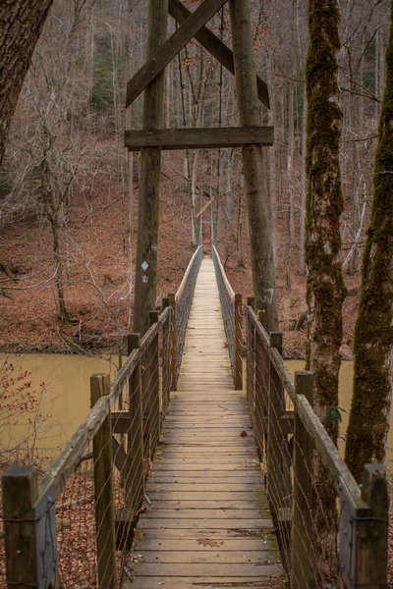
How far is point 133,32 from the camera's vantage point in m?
25.8

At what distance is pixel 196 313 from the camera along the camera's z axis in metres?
11.1

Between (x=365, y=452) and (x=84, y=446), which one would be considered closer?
(x=84, y=446)

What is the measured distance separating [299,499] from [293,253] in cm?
2243

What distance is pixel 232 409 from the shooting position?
525 centimetres

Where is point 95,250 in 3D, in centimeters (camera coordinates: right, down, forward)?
(-458, -199, 2214)

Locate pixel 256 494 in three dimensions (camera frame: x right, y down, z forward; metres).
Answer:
(0.42, 1.39, 3.39)

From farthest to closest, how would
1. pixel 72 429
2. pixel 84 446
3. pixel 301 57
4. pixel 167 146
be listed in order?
pixel 301 57 → pixel 72 429 → pixel 167 146 → pixel 84 446

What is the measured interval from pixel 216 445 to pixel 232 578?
1809 mm

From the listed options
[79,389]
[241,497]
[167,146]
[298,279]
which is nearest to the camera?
[241,497]

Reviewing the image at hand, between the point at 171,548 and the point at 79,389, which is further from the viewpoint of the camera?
the point at 79,389

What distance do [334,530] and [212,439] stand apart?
5.59 feet

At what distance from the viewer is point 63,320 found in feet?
52.8

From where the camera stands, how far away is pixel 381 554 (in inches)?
47.8

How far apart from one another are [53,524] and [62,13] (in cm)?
1819

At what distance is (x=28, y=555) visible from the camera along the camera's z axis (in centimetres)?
121

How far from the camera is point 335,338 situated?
11.3ft

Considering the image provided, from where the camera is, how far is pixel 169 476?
370 centimetres

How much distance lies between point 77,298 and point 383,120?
1545cm

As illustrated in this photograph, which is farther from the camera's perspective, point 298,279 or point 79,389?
point 298,279

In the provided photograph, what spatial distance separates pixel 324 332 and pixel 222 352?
14.9 feet

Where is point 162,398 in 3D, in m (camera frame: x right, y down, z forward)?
(-0.34, 1.05, 4.95)

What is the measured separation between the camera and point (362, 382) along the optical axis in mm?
3516
